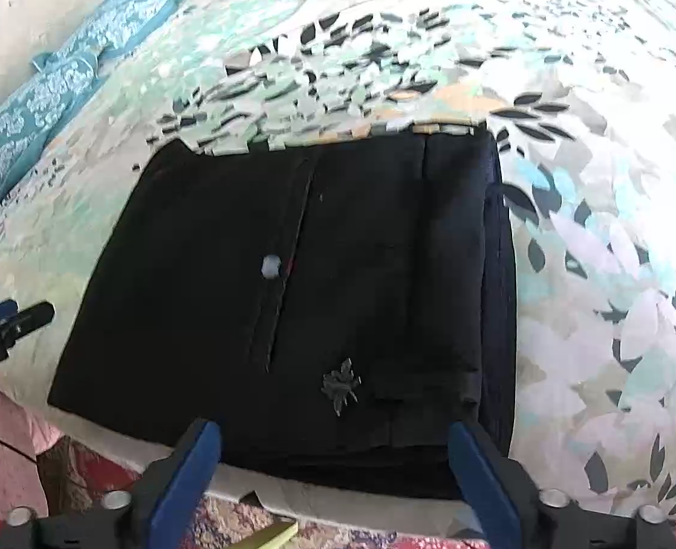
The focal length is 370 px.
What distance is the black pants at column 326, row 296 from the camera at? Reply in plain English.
Depth: 18.1 centimeters.

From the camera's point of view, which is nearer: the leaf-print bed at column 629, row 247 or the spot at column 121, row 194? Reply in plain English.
the leaf-print bed at column 629, row 247

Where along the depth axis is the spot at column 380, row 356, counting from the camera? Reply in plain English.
Somewhere near 15.8 centimeters.

